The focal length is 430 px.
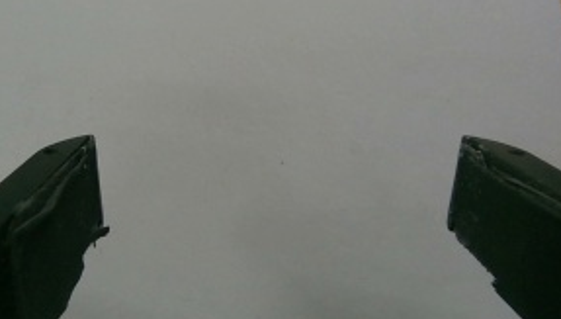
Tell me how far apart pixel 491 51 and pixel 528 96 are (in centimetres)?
2.8

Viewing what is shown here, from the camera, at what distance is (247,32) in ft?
0.685

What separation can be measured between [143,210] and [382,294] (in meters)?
0.088

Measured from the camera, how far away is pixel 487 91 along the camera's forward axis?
0.634ft

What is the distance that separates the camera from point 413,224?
6.27 inches

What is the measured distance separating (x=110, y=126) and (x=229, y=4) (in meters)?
0.093

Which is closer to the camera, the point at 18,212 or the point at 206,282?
the point at 18,212

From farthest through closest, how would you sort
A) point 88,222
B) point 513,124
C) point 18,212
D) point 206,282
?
point 513,124
point 206,282
point 88,222
point 18,212

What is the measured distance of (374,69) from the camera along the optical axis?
0.649 feet

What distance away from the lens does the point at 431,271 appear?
0.151m

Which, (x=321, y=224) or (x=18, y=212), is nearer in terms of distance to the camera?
(x=18, y=212)

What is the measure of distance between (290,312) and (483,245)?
0.071m

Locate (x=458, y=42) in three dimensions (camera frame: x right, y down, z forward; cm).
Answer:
(8.4, -5.6, 20.9)

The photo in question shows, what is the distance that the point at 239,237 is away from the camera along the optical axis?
0.502 feet

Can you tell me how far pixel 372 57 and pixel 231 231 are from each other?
0.107 m

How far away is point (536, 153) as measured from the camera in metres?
0.177

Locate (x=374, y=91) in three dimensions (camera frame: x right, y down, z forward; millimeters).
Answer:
(41, -30, 191)

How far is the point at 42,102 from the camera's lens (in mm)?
182

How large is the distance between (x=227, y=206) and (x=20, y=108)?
0.107 m

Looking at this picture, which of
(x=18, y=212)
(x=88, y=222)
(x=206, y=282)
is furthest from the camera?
(x=206, y=282)

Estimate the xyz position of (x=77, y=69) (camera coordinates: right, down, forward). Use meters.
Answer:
(-0.097, -0.043, 0.193)

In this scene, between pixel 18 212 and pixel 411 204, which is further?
pixel 411 204

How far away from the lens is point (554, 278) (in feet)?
0.245
